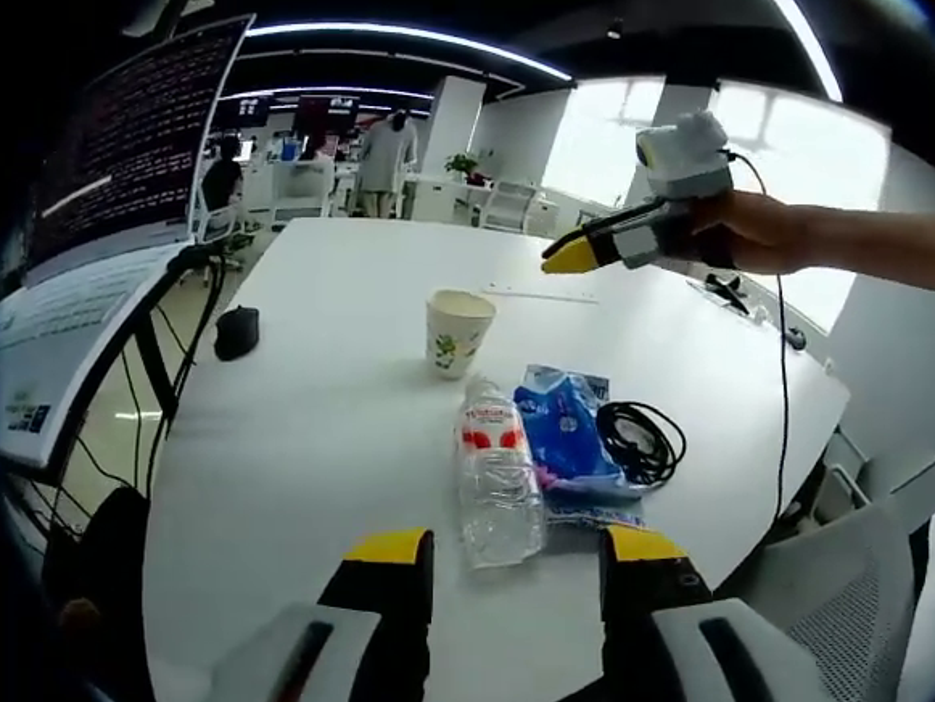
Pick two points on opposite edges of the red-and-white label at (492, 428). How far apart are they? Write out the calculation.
Actual size ≈ 4.4 cm
Edge pixels: (462, 428), (522, 428)
Size in pixels = 522 − 462 = 60 px
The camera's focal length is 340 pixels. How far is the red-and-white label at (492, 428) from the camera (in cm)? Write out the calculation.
Depth = focal length × actual size / size in pixels = 340 × 4.4 / 60 = 24.9 cm
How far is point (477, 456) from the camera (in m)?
0.227
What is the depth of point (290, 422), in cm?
25.3
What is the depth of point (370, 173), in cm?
217.9
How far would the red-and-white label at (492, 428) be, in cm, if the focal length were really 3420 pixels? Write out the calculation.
Depth = focal length × actual size / size in pixels = 3420 × 4.4 / 60 = 250.8 cm
